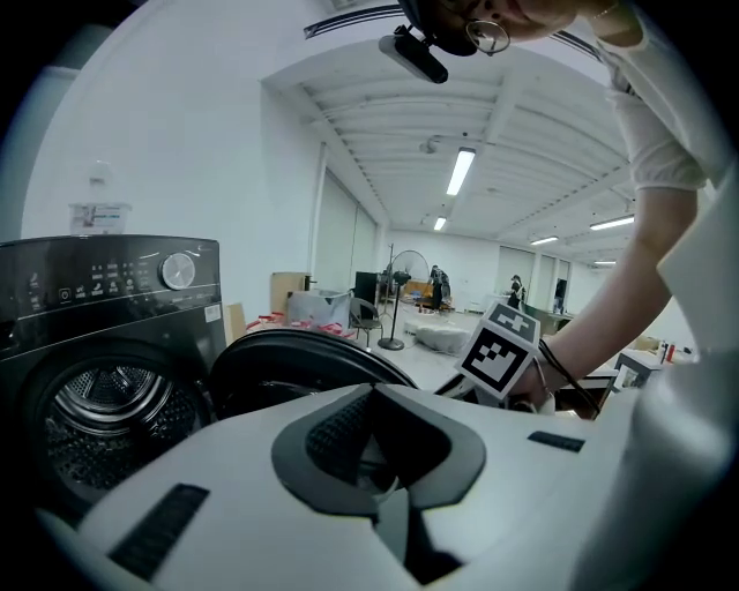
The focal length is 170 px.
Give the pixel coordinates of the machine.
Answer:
(110,336)

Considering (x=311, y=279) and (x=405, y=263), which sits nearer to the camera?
(x=311, y=279)

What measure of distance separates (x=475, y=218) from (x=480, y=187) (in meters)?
1.74

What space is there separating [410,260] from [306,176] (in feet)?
5.49

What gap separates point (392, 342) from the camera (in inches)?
99.81

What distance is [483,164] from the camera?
1.90 meters

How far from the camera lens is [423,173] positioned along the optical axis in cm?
258.7

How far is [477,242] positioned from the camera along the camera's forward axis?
4.99 meters

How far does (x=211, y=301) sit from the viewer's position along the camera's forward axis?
30.0 centimetres

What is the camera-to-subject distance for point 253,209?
116.4 centimetres

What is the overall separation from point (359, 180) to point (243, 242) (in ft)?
8.74

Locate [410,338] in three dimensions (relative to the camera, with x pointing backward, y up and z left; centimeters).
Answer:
(-282.4, -69.2, -70.7)

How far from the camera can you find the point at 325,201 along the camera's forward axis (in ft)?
7.68

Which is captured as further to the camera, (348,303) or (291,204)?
(348,303)

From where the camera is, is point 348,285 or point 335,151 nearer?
point 335,151

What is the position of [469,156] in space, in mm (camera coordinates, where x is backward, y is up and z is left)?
(-1494, 1621, -1156)

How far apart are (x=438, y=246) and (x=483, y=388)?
19.285 ft

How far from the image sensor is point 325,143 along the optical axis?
5.809 feet

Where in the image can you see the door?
[295, 364]
